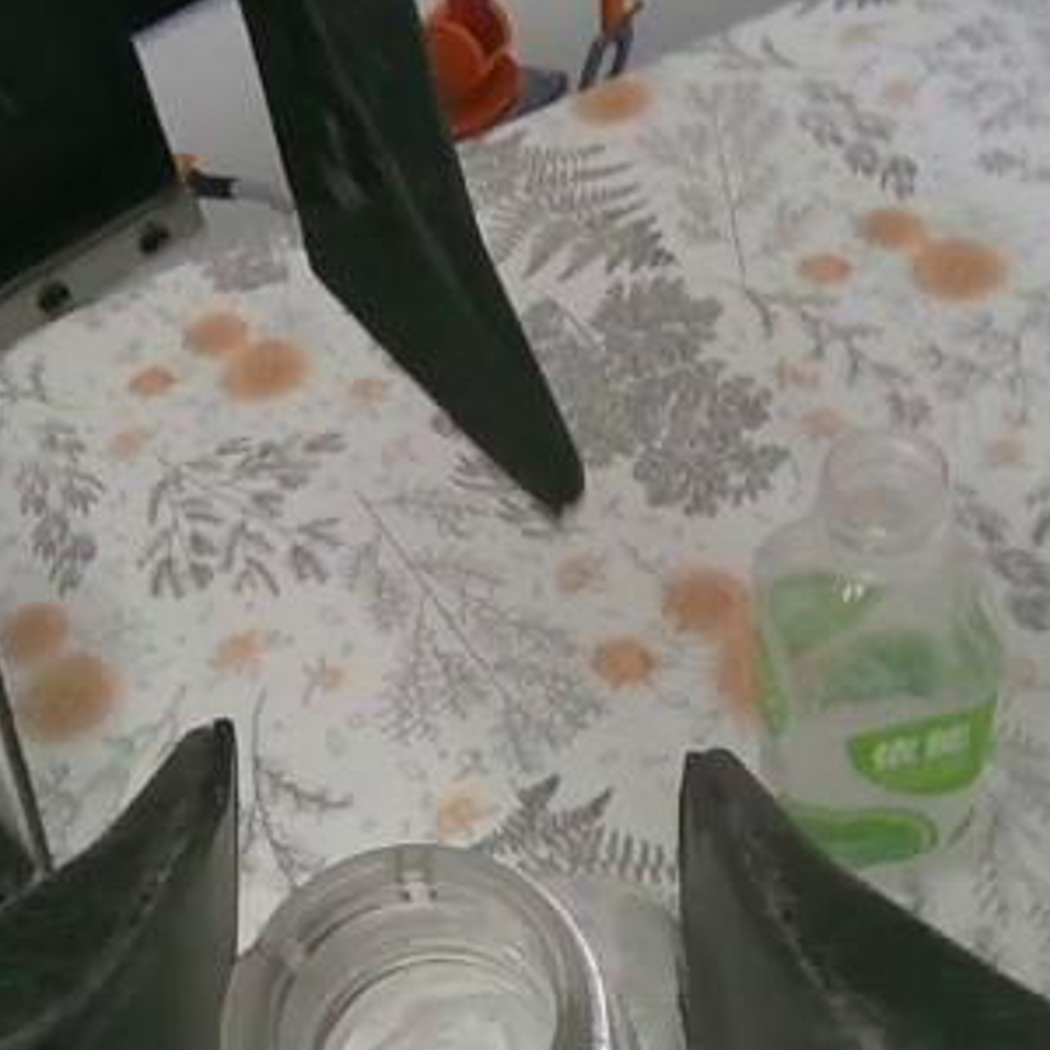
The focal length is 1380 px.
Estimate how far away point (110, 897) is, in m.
0.10
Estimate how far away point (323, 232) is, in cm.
22.4
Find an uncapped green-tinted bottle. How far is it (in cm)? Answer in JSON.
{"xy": [880, 687], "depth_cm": 34.1}
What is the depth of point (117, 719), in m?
0.51
